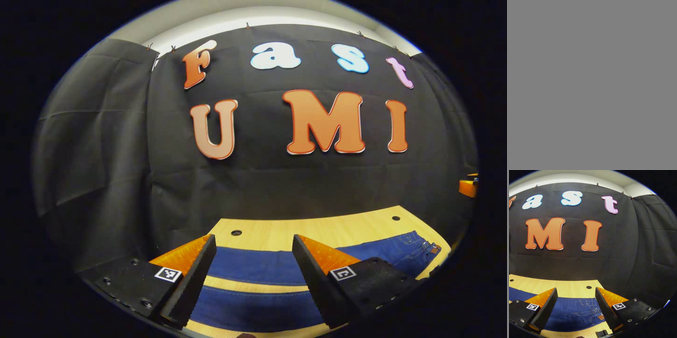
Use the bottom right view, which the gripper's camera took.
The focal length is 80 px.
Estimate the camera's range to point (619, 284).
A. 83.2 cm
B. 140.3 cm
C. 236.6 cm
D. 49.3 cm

A. 83.2 cm

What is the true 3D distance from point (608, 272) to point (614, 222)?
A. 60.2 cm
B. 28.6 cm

A. 60.2 cm

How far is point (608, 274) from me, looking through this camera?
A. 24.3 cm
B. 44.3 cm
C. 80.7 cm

C. 80.7 cm

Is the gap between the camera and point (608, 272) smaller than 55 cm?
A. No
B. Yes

A. No

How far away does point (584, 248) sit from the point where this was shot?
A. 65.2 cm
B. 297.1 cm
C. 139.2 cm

A. 65.2 cm

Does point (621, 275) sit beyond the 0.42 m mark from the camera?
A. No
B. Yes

B. Yes

